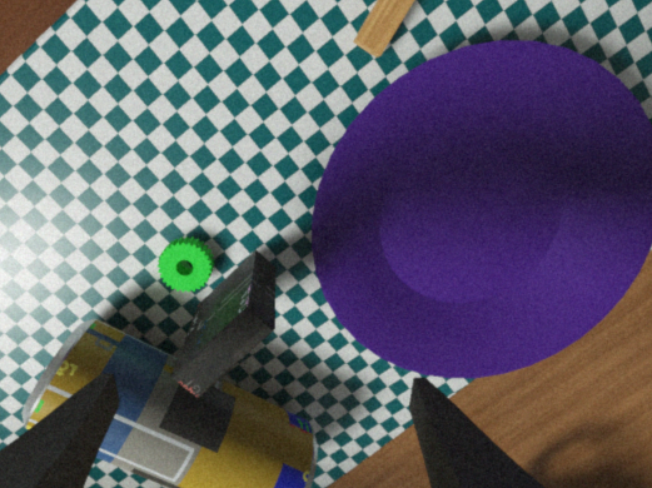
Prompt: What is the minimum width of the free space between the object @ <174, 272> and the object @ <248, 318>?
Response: Around 0.7 centimeters.

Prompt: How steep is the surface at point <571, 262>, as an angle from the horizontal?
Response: Around 26 degrees.

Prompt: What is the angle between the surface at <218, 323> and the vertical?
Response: Around 1 degree.

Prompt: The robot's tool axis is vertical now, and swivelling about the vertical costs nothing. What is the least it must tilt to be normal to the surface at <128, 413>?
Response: Around 33 degrees.

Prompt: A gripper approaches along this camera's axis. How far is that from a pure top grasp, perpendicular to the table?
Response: Around 21 degrees.

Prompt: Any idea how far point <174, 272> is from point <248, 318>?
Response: Around 6.5 centimeters.

